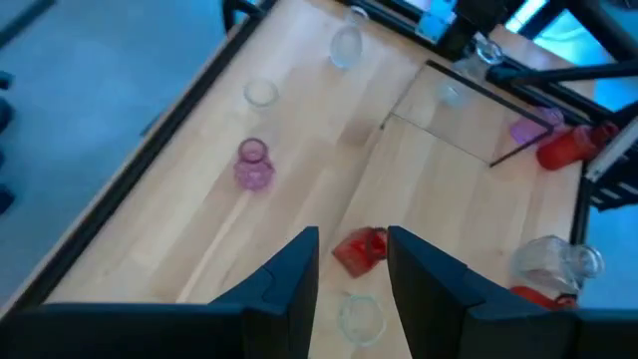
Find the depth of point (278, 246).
about 0.500 m
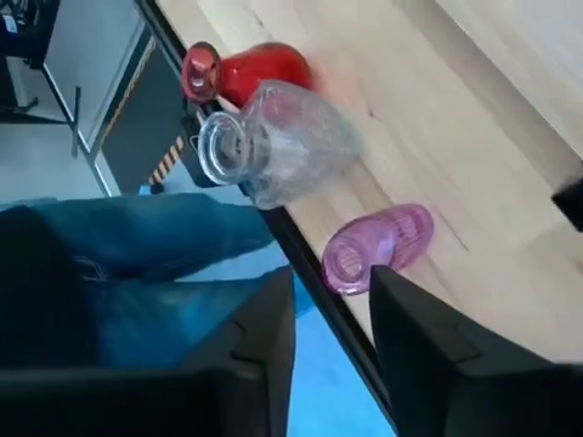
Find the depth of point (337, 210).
about 0.347 m
